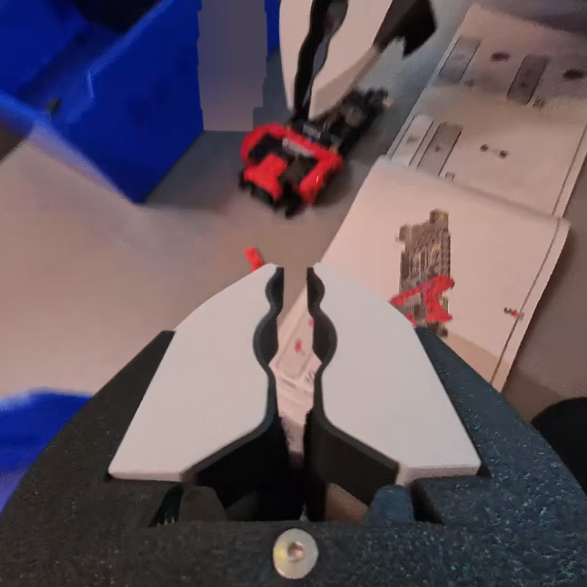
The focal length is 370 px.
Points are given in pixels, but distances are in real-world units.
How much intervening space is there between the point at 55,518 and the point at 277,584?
3.6 cm

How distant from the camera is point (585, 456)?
0.184 m

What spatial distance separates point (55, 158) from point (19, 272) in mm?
100

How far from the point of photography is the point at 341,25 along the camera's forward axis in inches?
7.94

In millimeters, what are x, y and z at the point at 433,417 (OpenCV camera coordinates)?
(27, 24, 72)

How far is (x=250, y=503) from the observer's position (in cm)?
20.4

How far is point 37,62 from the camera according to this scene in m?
0.348

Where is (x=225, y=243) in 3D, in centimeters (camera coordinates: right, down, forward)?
(-4.9, -3.6, 26.9)

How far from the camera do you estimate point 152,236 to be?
27.8 cm

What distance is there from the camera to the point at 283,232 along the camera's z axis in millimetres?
268

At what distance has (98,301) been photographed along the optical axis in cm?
26.2

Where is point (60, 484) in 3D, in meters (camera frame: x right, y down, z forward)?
(-0.039, 0.032, 0.062)

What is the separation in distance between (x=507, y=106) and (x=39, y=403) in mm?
348

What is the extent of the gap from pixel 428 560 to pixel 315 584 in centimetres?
1.5

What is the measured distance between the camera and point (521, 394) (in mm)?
212

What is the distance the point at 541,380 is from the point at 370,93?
0.240 metres

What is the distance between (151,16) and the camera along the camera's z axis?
0.209 metres

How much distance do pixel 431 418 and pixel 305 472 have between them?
0.514ft
